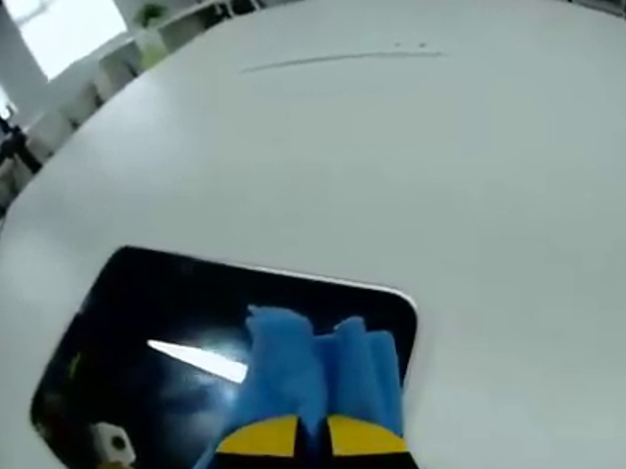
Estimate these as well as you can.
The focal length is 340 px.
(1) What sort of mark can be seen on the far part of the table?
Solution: A long, thin dark line
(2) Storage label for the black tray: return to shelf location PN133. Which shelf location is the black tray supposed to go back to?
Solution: PN133
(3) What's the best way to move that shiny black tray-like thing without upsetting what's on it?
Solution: Keep it level and support it on both sides so nothing slides off.
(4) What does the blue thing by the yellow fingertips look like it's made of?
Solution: It looks like it's made of soft, folded fabric.
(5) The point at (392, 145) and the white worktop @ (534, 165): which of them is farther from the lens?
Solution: the point at (392, 145)
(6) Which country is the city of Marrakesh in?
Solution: Marrakesh is in Morocco.
